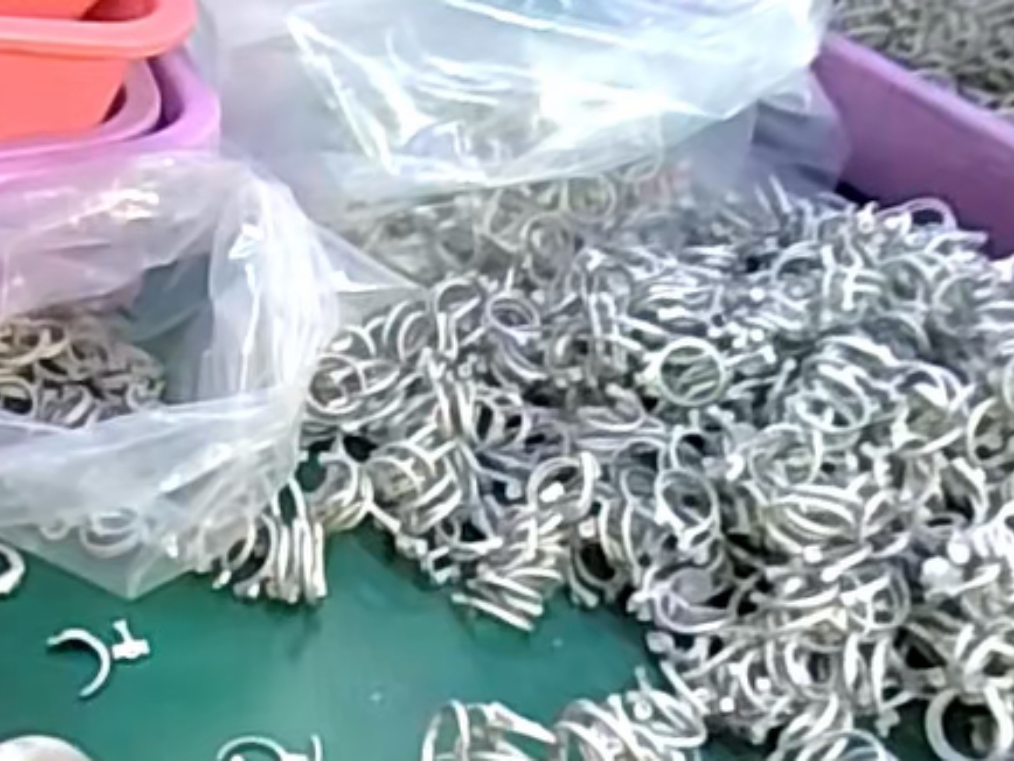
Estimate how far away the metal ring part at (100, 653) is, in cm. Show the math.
Edges: (78, 696), (151, 649)
True size ≈ 2.6 cm
Size in the image = sqrt((151 - 78)^2 + (696 - 649)^2) = 87 px
Focal length ≈ 1340 px
Depth = focal length * true size / size in the image = 1340 * 2.6 / 87 = 40.0 cm
